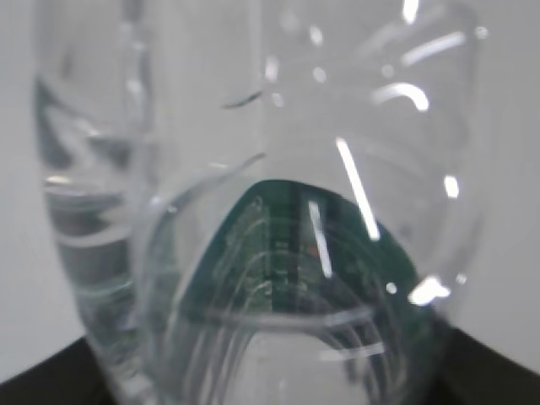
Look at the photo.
From the camera, how far is point (25, 358)?
1: 22.3 cm
2: 11.0 cm
3: 15.7 cm
Answer:
3
From the camera, how far is point (116, 377)?
1: 6.7 cm
2: 4.6 cm
Answer:
1
From the camera, how far is point (489, 322)?
1: 17.0 cm
2: 25.3 cm
3: 37.7 cm
4: 56.2 cm
Answer:
2
From the camera, how far is point (501, 308)?
1: 12.8 cm
2: 25.2 cm
Answer:
2
From the camera, how far is point (501, 388)?
1: 2.3 cm
2: 9.9 cm
3: 6.1 cm
4: 3.8 cm
Answer:
3
